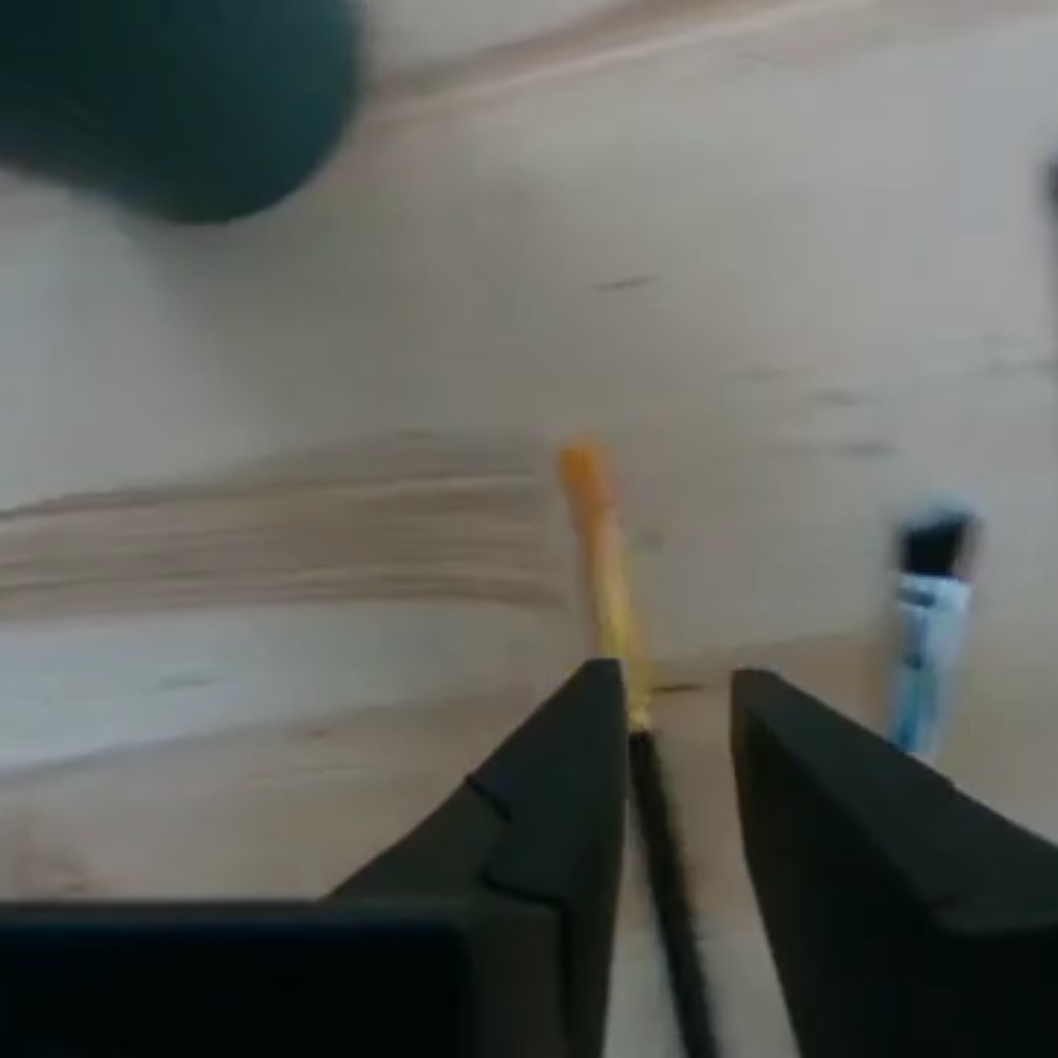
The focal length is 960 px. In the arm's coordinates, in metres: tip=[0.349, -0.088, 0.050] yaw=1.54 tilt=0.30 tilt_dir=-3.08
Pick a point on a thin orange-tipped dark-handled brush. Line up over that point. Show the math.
Thin orange-tipped dark-handled brush: at (606, 601)
Going straight down, the gripper lands at: (663, 644)
Gap right in the image ≈ -0.009 m
Gap up in the image ≈ 0.007 m
Image right, in the arm's axes = (cos(yaw), sin(yaw)) = (cos(1.54), sin(1.54)) = (0.031, 1.000)
Image up, in the arm's axes = (-sin(yaw), cos(yaw)) = (-1.000, 0.031)
Move = gap right · image right + gap up · image up = -0.009 · (0.031, 1.000) + 0.007 · (-1.000, 0.031) = (-0.007, -0.009) m
Target = tip + move = (0.349, -0.088) + (-0.007, -0.009) = (0.342, -0.097) m
Distance to move = √((-0.007)² + (-0.009)²) = 0.011 m
Lined up before the move (within 0.02 m)? 0.011 < 0.02, so yes
